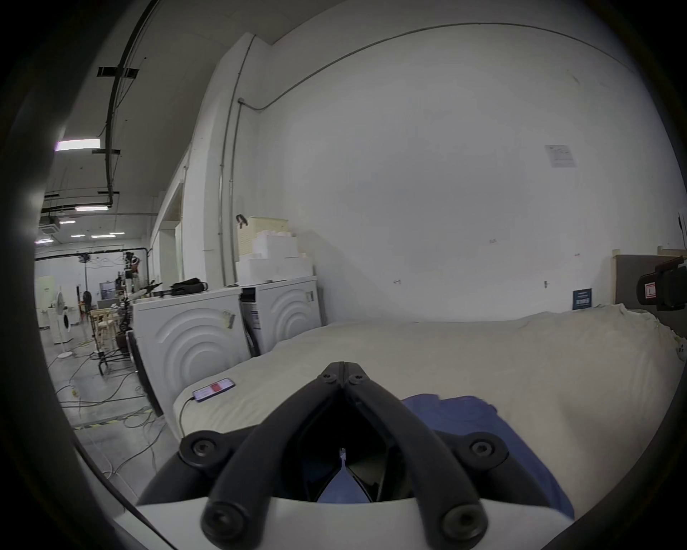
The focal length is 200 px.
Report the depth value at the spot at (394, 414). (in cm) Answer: 6.2 cm.
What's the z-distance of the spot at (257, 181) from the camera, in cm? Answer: 206.3 cm.
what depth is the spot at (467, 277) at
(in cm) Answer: 107.9 cm.
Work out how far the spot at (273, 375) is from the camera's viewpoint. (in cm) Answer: 69.2 cm.
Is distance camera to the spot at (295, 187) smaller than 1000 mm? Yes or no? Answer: No.
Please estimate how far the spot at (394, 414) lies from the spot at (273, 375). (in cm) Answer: 76.9 cm.
